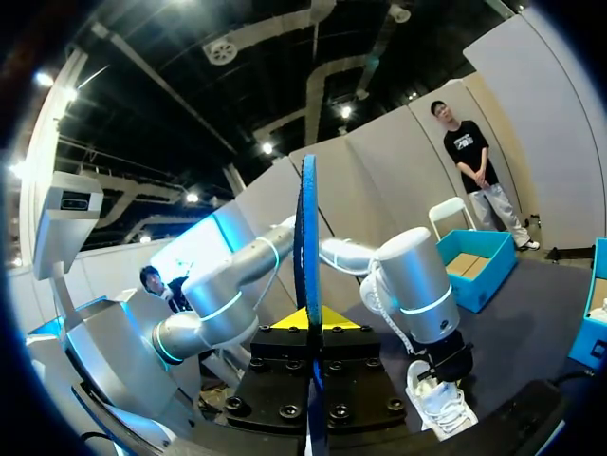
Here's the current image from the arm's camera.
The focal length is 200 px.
<question>Is the spot at (471, 249) at less than 34 cm from the camera?</question>
<answer>nope</answer>
<question>distance from the spot at (328, 288) to the spot at (371, 165)? Roughly is fine.</question>
<answer>130 cm</answer>
<question>How far is the spot at (371, 165) from me, looking through this camera? Roughly is fine.</question>
<answer>193 cm</answer>
